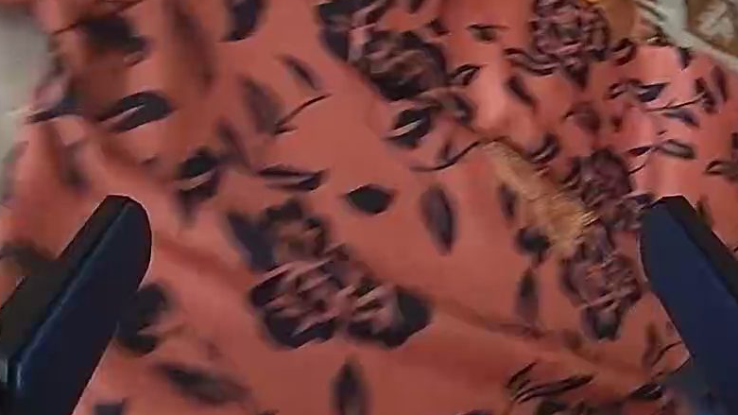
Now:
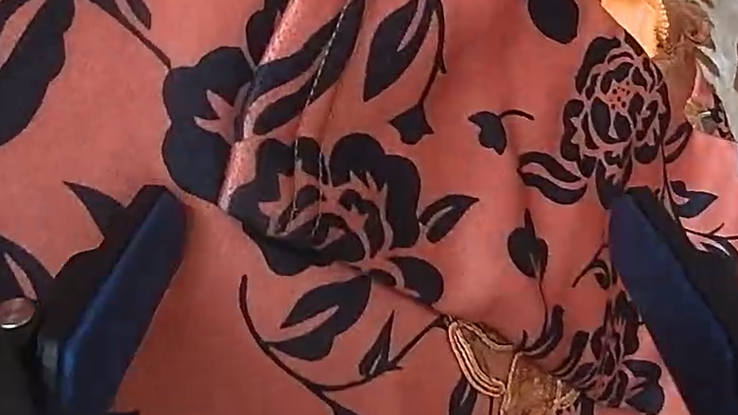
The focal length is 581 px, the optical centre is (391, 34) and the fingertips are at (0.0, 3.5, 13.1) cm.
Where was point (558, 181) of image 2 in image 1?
[533, 63]
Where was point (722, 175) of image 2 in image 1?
[667, 69]
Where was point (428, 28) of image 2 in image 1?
out of view
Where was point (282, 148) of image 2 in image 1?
[375, 33]
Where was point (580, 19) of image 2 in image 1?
out of view
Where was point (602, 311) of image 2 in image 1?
[590, 148]
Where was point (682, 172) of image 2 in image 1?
[635, 71]
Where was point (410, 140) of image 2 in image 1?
[437, 35]
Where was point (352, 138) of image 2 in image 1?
[407, 33]
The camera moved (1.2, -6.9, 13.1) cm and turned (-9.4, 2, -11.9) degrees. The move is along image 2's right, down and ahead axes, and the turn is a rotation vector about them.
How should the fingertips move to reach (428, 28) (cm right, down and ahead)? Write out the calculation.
Match in image 1: out of view, so can't triangulate
Estimated depth: about 15.0 cm
Right of the camera = (x - centre x) * depth / focal length = (428 - 391) * 15.0 / 581 = 1.0 cm
Down from the camera = (y - centre y) * depth / focal length = (28 - 34) * 15.0 / 581 = -0.2 cm
From the fingertips = (right, down, depth) - fingertips = (1.0, -0.2, 15.0) - (0.0, 3.5, 13.1) = (1.0, -3.7, 1.9) cm
Is that point where the fingertips would close? no
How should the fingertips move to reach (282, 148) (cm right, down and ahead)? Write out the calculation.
Match in image 1: (375, 33)
Lens distortion: small
Without the rotation = (375, 33) rotated by (9.4, -2, 11.9) degrees = (365, -68)
Disparity in y = -68 - 148 = -216 px
Pixels from centre = -68 - 34 = -102 px
Depth = (focal length * move down - pixels from centre * move ahead) / disparity = (581 * (-6.9) - (-102) * 13.1) / (-216) = (-4008.9 - (-1336.2)) / (-216) = -2672.7 / (-216) = 12.4 cm
Right of the camera = (x - centre x) * depth / focal length = (282 - 391) * 12.4 / 581 = -2.3 cm
Down from the camera = (y - centre y) * depth / focal length = (148 - 34) * 12.4 / 581 = 2.4 cm
From the fingertips = (right, down, depth) - fingertips = (-2.3, 2.4, 12.4) - (0.0, 3.5, 13.1) = (-2.3, -1.1, -0.7) cm
Is that point where the fingertips would close? maybe
